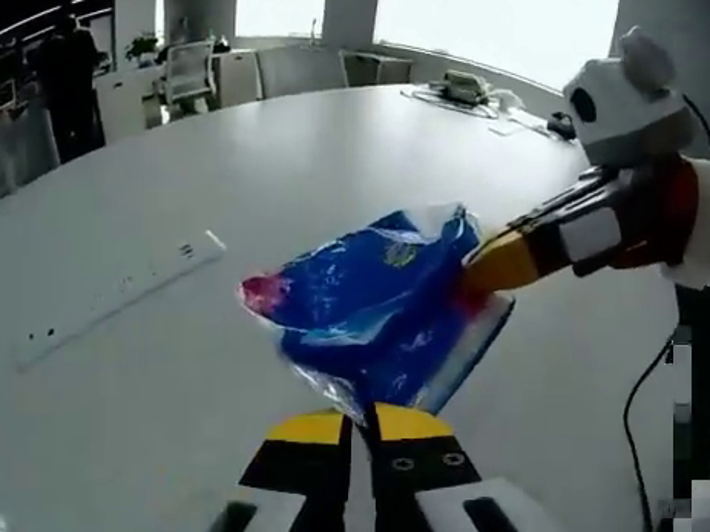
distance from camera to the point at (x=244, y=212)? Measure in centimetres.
About 41.2 cm.

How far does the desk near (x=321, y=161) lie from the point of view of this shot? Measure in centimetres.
That's 55.3 cm.

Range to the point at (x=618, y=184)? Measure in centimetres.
12.1 cm from the camera.

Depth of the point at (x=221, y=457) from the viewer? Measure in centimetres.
Roughly 18.7 cm from the viewpoint.

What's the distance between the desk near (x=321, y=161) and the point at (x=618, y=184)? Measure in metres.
They're about 0.495 m apart.

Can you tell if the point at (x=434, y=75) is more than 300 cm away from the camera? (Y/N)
N

